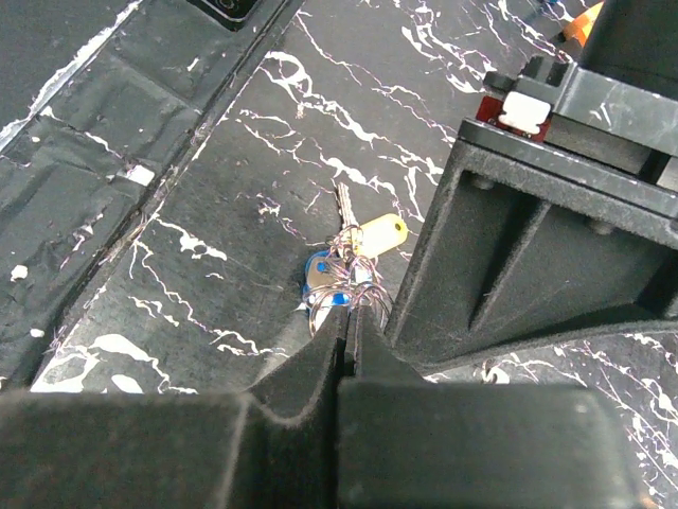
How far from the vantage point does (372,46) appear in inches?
13.59

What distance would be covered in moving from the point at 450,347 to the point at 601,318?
4.2 cm

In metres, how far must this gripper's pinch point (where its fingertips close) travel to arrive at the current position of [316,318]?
0.132

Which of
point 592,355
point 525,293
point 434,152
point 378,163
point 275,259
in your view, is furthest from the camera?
point 592,355

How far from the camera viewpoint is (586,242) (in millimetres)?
111

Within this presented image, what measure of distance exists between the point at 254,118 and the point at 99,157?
91 mm

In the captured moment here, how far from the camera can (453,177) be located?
10.5 centimetres

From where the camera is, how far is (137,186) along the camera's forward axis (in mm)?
258

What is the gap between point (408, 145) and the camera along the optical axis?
338 mm

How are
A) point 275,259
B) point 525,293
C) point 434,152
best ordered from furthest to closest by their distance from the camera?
1. point 434,152
2. point 275,259
3. point 525,293

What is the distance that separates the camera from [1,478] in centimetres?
3.1

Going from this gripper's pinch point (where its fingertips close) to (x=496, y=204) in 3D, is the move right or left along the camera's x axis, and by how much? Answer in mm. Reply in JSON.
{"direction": "right", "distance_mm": 37}

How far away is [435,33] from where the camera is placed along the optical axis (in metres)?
0.376

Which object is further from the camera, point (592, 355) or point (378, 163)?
point (592, 355)

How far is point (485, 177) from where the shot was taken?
11.0 cm

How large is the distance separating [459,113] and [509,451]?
370 mm

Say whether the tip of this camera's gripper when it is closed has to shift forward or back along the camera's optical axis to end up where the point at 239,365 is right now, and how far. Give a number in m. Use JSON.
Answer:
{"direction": "forward", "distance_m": 0.107}

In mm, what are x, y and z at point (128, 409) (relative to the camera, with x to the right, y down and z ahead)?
(-15, 11, 34)

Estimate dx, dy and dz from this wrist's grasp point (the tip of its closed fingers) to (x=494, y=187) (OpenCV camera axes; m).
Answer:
(0.036, -0.036, -0.036)

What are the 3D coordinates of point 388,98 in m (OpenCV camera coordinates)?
(0.037, -0.116, 0.340)

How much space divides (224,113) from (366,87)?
0.108 metres

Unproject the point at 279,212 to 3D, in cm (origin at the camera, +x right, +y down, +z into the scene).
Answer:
(-3.6, -2.6, 28.5)

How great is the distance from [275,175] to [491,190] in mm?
195

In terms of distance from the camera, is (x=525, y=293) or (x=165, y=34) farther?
(x=165, y=34)

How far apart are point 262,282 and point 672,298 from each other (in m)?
0.209

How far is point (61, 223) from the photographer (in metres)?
0.241

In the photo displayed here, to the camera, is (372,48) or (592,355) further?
(592,355)
